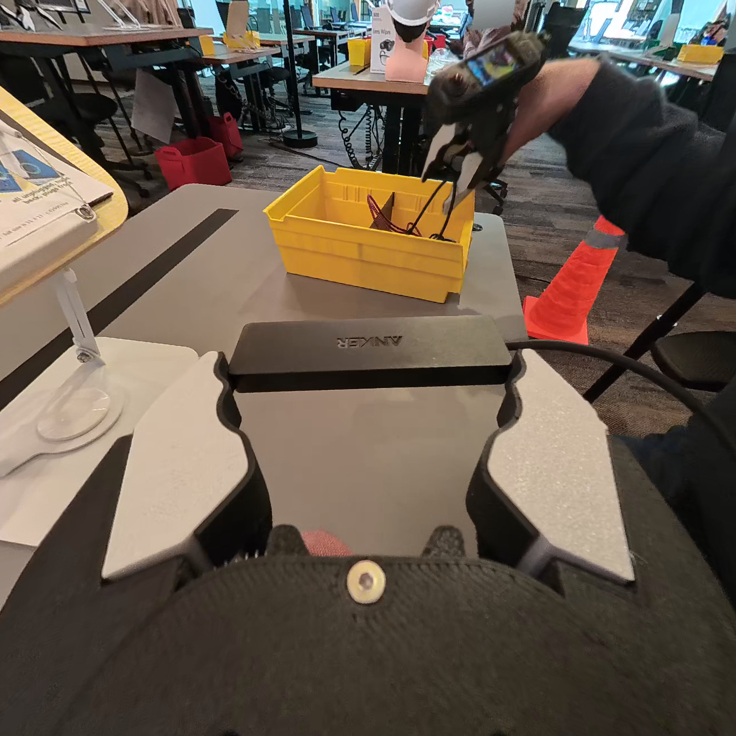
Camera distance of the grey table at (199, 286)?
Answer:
19.1 in
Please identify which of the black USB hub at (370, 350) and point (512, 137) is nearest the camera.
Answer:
the black USB hub at (370, 350)
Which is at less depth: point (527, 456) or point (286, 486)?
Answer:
point (527, 456)
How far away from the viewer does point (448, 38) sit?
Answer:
76.1 in
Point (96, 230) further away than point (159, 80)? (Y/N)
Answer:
N
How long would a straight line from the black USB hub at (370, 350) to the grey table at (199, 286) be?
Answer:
18.4 in
